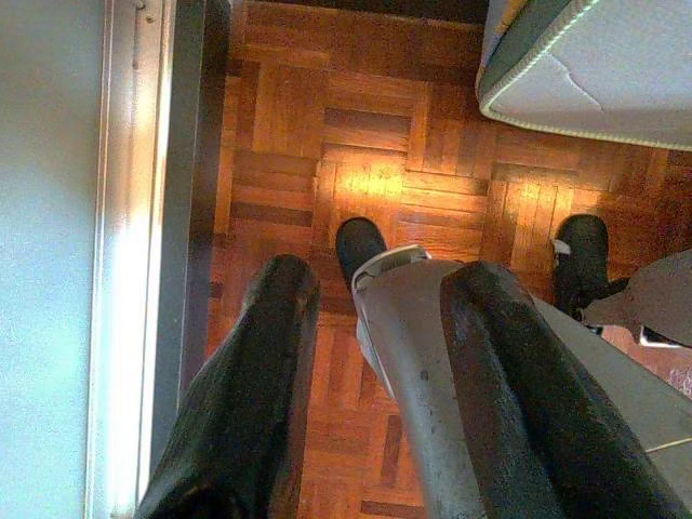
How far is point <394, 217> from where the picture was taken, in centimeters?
approx. 63.5 cm

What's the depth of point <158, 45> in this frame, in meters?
approx. 0.490 m

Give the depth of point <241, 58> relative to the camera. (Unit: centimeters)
approx. 60.0 cm

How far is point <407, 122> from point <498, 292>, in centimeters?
approx. 56.8 cm

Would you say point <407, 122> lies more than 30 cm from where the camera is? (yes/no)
yes

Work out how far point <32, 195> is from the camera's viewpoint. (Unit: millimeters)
approx. 382 mm

